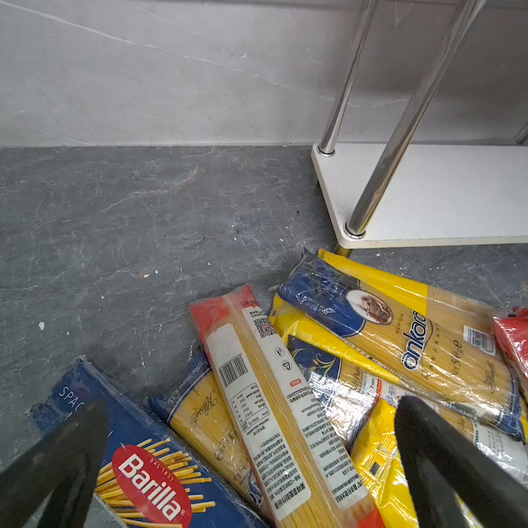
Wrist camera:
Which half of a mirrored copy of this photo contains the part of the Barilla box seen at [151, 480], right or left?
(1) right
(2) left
(1)
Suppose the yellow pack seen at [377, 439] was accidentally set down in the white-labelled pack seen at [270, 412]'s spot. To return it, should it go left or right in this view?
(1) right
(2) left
(1)
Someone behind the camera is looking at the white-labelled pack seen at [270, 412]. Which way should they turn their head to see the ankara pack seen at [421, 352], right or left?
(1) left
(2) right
(2)
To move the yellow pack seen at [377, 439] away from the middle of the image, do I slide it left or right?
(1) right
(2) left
(1)
